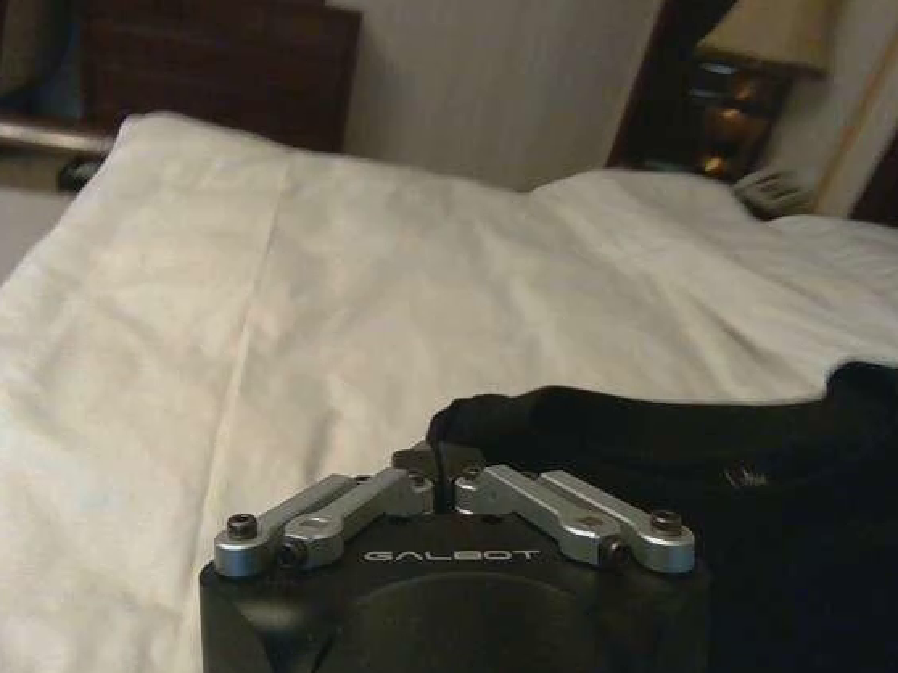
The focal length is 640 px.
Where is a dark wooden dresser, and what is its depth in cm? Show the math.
Position in the image: (221, 55)
Opposite edges: (80, 40), (354, 66)
Apparent size = sqrt((354 - 80)^2 + (66 - 40)^2) = 275 px
True size: about 112.5 cm
Distance from the camera = focal length * true size / apparent size = 640 * 112.5 / 275 = 261.8 cm
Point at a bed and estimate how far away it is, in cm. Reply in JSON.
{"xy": [205, 324], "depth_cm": 73.6}
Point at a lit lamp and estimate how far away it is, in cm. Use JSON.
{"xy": [774, 16], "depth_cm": 203.8}
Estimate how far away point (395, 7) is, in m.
3.103
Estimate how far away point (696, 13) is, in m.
2.985
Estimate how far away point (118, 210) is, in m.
1.020
